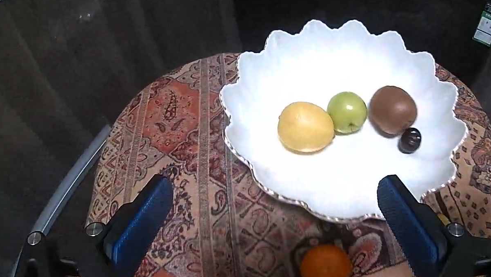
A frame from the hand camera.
> Measure the width of the lemon at 306,127 from the image.
6.2 centimetres
> Which one is more in the foreground, the apple at 347,109 or the white scalloped plate?
the apple
> What's the z-distance of the lemon at 306,127 from the camera?
26.1 centimetres
